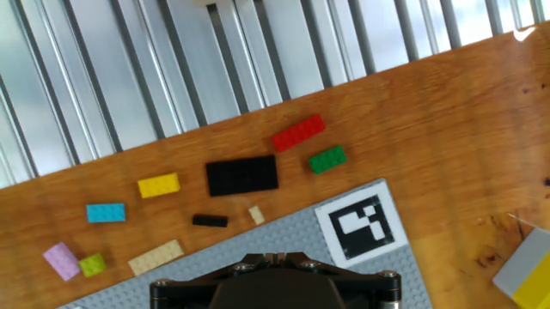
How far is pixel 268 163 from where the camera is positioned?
1.164 ft

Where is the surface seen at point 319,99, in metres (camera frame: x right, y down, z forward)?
(0.038, -0.055, 0.355)

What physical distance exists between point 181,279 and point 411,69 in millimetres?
288

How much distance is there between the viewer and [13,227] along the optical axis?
0.363 meters

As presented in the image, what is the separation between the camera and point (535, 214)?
14.46 inches

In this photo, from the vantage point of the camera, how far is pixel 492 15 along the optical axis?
0.352m

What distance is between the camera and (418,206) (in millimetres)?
365

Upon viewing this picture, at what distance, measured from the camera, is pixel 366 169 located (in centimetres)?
36.1

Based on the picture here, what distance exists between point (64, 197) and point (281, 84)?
0.745 feet

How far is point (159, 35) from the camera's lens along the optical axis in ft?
1.149

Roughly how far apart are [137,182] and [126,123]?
0.182 ft

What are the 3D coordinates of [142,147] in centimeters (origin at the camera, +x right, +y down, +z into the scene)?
(-12.5, -1.2, 35.8)

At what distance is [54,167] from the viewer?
36.0 cm

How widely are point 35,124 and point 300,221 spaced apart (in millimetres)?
259

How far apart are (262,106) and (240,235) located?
4.81 inches

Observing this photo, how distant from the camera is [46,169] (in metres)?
0.360

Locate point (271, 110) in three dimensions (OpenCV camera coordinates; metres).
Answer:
(-0.007, -0.046, 0.356)

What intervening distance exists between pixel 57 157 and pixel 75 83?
0.230 feet
